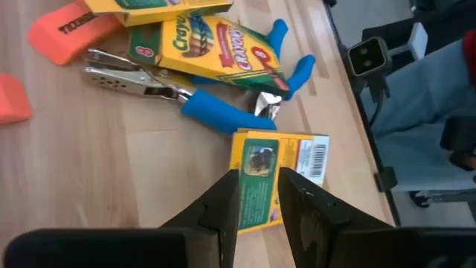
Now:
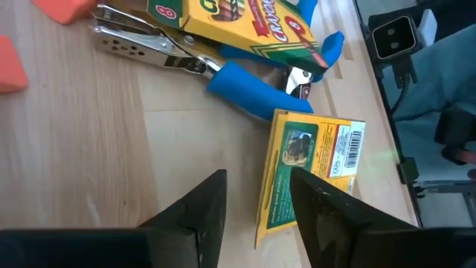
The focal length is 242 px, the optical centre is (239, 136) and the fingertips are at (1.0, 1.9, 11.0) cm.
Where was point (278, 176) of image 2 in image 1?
[242, 185]
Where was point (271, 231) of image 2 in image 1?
[239, 233]
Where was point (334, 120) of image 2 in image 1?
[295, 136]
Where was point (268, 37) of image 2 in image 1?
[233, 67]
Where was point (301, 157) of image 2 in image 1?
[263, 168]
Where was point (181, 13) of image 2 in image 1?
[157, 51]
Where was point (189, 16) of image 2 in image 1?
[162, 55]
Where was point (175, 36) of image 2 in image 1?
[152, 71]
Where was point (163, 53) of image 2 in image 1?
[142, 85]
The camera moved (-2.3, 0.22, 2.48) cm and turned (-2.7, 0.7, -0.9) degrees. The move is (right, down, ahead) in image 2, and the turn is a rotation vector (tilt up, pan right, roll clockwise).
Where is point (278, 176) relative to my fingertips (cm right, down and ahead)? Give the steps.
Match in image 1: (242, 185)
Lens distortion: small
Corrected for the turn = (242, 185) rotated by (2.7, -0.7, 0.9) degrees = (238, 173)
Parallax in x = 238 - 278 = -40 px
Pixels from centre = 238 - 239 = -1 px
Depth = (focal length * move right - pixels from centre * move ahead) / parallax = (242 * (-2.3) - (-1) * 2.48) / (-40) = (-556.6 - (-2.48)) / (-40) = -554.12 / (-40) = 13.9 cm
Right of the camera = (x - centre x) * depth / focal length = (278 - 239) * 13.9 / 242 = 2.2 cm
Down from the camera = (y - centre y) * depth / focal length = (176 - 136) * 13.9 / 242 = 2.3 cm
From the fingertips = (right, down, depth) - fingertips = (2.2, 2.3, 13.9) - (1.0, 1.9, 11.0) = (1.2, 0.4, 2.9) cm
Between the fingers? no
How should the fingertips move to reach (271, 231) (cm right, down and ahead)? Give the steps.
Match in image 1: (239, 233)
Lens distortion: small
Corrected for the turn = (239, 233) rotated by (2.7, -0.7, 0.9) degrees = (235, 220)
Parallax in x = 235 - 271 = -36 px
Pixels from centre = 235 - 239 = -4 px
Depth = (focal length * move right - pixels from centre * move ahead) / parallax = (242 * (-2.3) - (-4) * 2.48) / (-36) = (-556.6 - (-9.92)) / (-36) = -546.68 / (-36) = 15.2 cm
Right of the camera = (x - centre x) * depth / focal length = (271 - 239) * 15.2 / 242 = 2.0 cm
Down from the camera = (y - centre y) * depth / focal length = (231 - 136) * 15.2 / 242 = 6.0 cm
From the fingertips = (right, down, depth) - fingertips = (2.0, 6.0, 15.2) - (1.0, 1.9, 11.0) = (1.0, 4.1, 4.2) cm
Between the fingers? no
